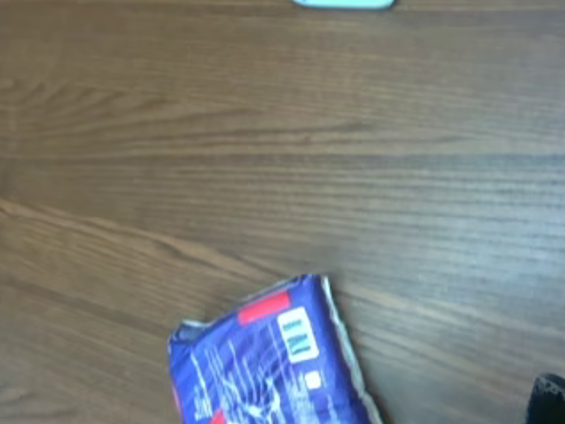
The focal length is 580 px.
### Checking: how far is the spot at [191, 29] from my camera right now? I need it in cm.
About 51.6cm.

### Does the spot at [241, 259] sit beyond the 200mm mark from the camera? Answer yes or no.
yes

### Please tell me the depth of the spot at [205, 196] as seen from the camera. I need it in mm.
It's 484mm away.

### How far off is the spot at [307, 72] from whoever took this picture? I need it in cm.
The depth is 47.2cm.

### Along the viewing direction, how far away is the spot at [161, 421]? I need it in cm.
About 46.5cm.

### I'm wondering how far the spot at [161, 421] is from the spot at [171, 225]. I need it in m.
0.159m

